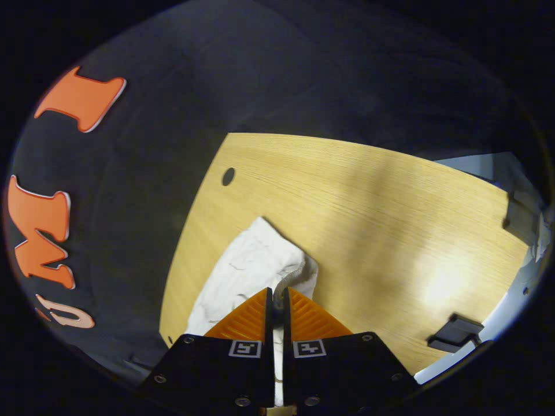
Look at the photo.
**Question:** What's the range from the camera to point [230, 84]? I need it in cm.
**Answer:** roughly 43.1 cm

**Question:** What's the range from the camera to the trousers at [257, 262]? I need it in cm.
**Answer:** roughly 31.9 cm

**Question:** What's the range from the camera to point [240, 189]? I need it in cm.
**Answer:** roughly 43.4 cm

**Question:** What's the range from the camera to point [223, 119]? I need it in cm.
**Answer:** roughly 52.9 cm

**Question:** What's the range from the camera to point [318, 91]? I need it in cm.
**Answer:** roughly 50.1 cm

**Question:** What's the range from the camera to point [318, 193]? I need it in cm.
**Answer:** roughly 30.0 cm

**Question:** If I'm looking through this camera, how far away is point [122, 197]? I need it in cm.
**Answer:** roughly 37.4 cm

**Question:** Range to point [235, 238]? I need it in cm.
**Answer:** roughly 38.9 cm

